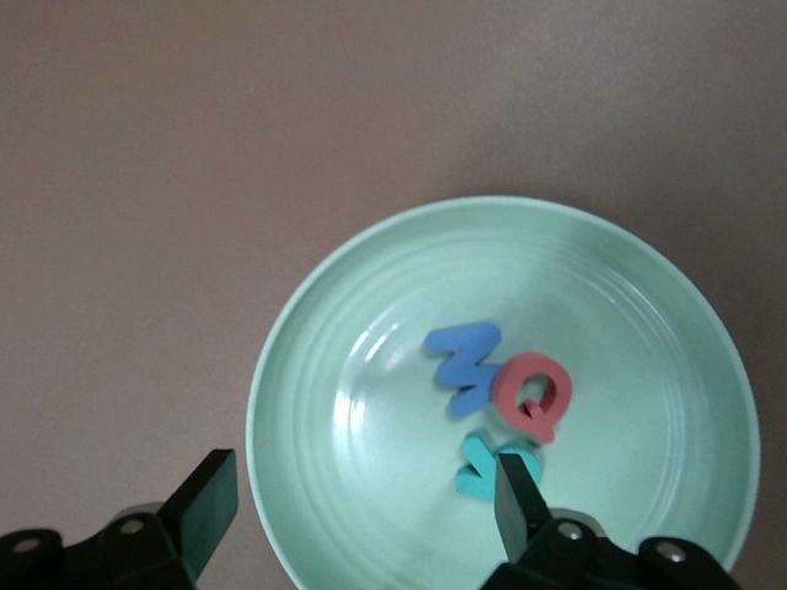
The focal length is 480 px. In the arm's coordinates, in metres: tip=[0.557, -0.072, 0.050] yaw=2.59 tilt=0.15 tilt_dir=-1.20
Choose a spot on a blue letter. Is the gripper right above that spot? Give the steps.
Blue letter: at (464, 364)
Going straight down, the gripper lands at: (387, 439)
Gap right in the picture ≈ 0.034 m
Gap up in the picture ≈ 0.034 m
Picture right, in the arm's axes = (cos(yaw), sin(yaw)) = (cos(2.59), sin(2.59)) = (-0.852, 0.524)
Picture up, in the arm's axes = (-sin(yaw), cos(yaw)) = (-0.524, -0.852)
Move = gap right × picture right + gap up × picture up = 0.034 × (-0.852, 0.524) + 0.034 × (-0.524, -0.852) = (-0.047, -0.011) m
Goal = tip + move = (0.557, -0.072) + (-0.047, -0.011) = (0.510, -0.083) m
Distance to move = √((-0.047)² + (-0.011)²) = 0.048 m
Lined up (within 0.02 m)? 0.048 ≥ 0.02, so no
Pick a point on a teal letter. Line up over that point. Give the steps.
Teal letter: at (482, 467)
Going straight down, the gripper lands at: (387, 439)
Gap right in the picture ≈ 0.042 m
Gap up in the picture ≈ -0.011 m
Picture right, in the arm's axes = (cos(yaw), sin(yaw)) = (cos(2.59), sin(2.59)) = (-0.852, 0.524)
Picture up, in the arm's axes = (-sin(yaw), cos(yaw)) = (-0.524, -0.852)
Move = gap right × picture right + gap up × picture up = 0.042 × (-0.852, 0.524) + (-0.011) × (-0.524, -0.852) = (-0.030, 0.031) m
Goal = tip + move = (0.557, -0.072) + (-0.030, 0.031) = (0.527, -0.041) m
Distance to move = √((-0.030)² + 0.031²) = 0.043 m
Already lined up (within 0.02 m)? 0.043 ≥ 0.02, so no
